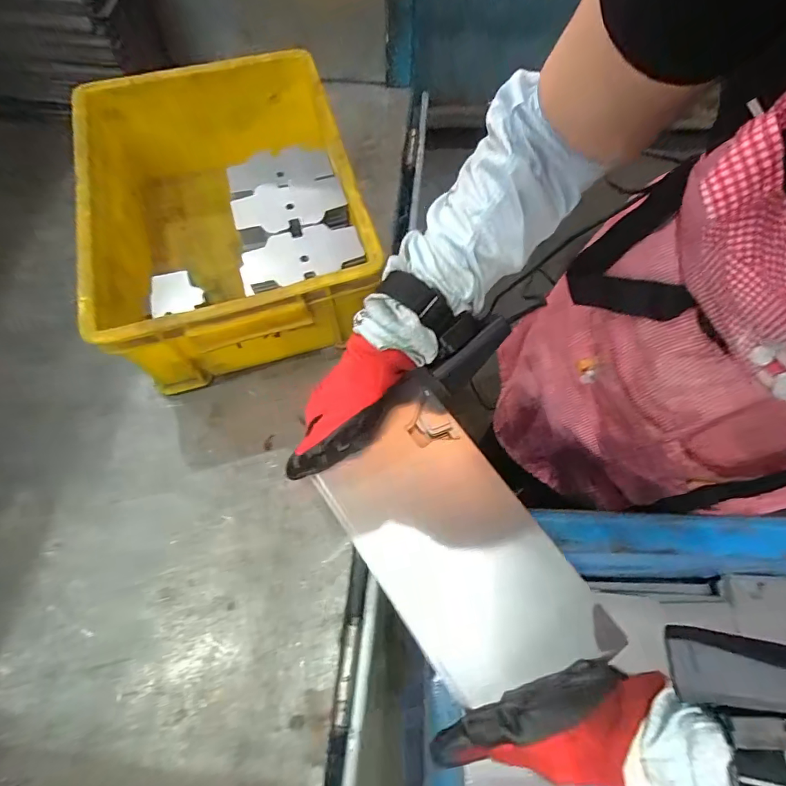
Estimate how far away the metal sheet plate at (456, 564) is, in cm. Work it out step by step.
Endpoints: (396, 392), (595, 656)
Real size ≈ 26.0 cm
Apparent size = √((595 - 396)² + (656 - 392)²) = 331 px
Focal length ≈ 440 px
Distance from the camera = focal length · real size / apparent size = 440 · 26.0 / 331 = 34.6 cm
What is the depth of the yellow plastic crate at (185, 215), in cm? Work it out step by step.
Endpoints: (204, 63), (204, 387)
Real size ≈ 35.8 cm
Apparent size = 387 - 63 = 324 px
Distance from the camera = focal length · real size / apparent size = 440 · 35.8 / 324 = 48.6 cm
